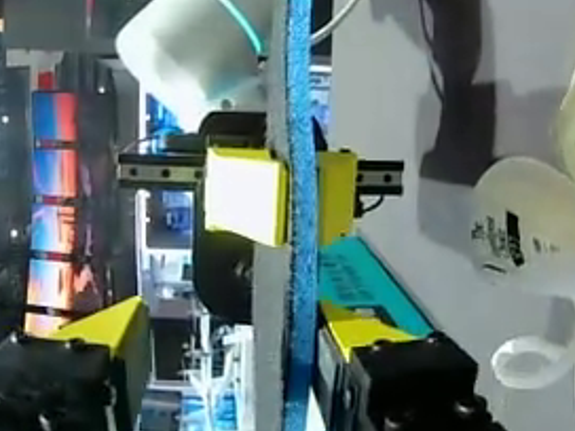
camera range to pixel 307,360 - 95 millimeters
pixel 75,64 depth (from camera) - 5280 millimeters
lens-to-pixel 85,239 distance - 5797 millimeters
camera range to pixel 20,180 - 5631 millimeters
more distant: pixel 559,362 or pixel 563,53 - pixel 563,53
